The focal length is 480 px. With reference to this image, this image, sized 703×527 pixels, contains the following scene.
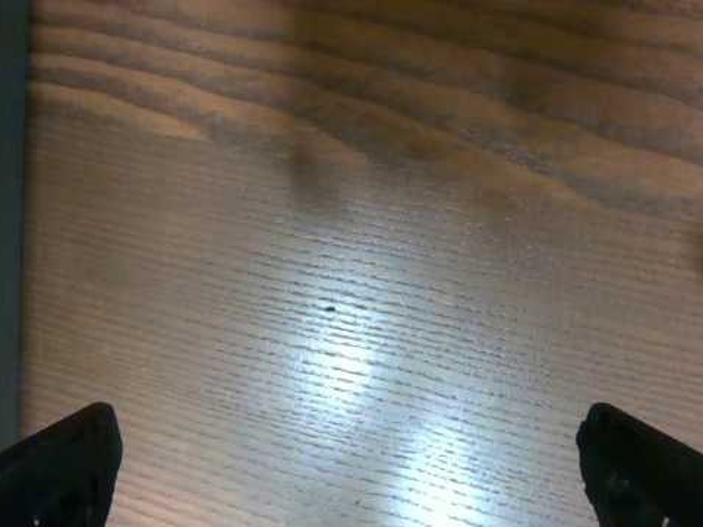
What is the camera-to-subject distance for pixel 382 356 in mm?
184

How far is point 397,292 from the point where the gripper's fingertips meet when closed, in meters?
0.09

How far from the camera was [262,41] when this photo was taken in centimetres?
16.3

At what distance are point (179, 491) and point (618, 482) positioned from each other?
0.629ft

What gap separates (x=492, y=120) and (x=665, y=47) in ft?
0.18

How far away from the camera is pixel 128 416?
206mm

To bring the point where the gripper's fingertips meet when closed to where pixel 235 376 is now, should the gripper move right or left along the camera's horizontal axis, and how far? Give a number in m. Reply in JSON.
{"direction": "left", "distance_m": 0.045}

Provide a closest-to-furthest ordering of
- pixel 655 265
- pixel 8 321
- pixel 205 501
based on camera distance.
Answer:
pixel 655 265 → pixel 8 321 → pixel 205 501

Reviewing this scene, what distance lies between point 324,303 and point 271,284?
22 mm

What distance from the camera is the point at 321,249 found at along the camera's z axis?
17.7 centimetres

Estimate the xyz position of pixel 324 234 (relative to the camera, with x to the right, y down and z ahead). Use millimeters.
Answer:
(-10, -11, 176)

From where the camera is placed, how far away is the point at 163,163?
0.18m

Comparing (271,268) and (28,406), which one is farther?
(28,406)

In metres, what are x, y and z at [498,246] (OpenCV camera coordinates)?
(0.052, -0.006, 0.169)

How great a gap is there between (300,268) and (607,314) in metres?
0.11

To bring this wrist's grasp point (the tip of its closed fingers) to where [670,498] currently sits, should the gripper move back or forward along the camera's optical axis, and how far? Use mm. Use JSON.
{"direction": "back", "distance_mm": 28}

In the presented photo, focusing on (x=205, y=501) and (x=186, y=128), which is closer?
(x=186, y=128)

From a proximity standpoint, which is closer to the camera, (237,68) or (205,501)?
(237,68)

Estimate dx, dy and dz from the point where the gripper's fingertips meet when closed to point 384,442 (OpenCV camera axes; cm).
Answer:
(1.6, 3.9, 9.7)

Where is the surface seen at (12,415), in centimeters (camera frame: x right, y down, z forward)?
(-14.9, 6.7, 20.5)

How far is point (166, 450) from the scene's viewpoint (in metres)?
0.21

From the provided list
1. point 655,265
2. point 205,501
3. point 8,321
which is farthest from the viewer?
point 205,501

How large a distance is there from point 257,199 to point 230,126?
0.03m

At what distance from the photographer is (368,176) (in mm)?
169

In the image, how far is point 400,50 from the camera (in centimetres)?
15.8

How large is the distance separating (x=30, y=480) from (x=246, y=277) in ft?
0.38

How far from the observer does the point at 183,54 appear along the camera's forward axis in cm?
16.7
